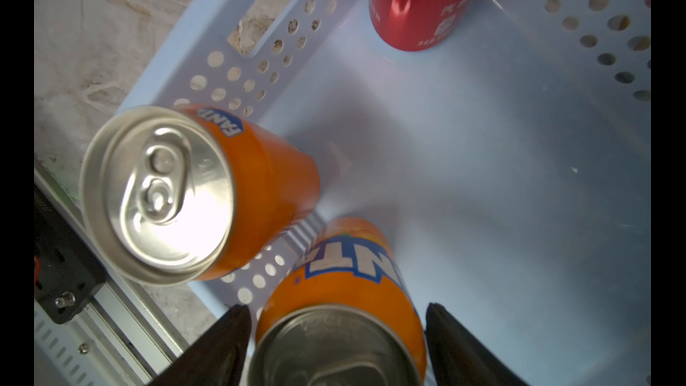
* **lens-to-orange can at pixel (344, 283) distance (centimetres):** 7.2
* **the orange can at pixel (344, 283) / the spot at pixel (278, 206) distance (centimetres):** 3.9
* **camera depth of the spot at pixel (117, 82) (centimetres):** 19.8
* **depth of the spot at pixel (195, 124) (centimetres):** 6.7
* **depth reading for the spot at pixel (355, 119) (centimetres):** 17.0
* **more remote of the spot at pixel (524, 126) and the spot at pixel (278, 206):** spot at pixel (524, 126)
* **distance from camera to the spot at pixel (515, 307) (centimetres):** 16.5
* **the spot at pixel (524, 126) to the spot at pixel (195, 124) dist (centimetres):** 20.0
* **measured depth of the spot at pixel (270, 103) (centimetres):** 17.0
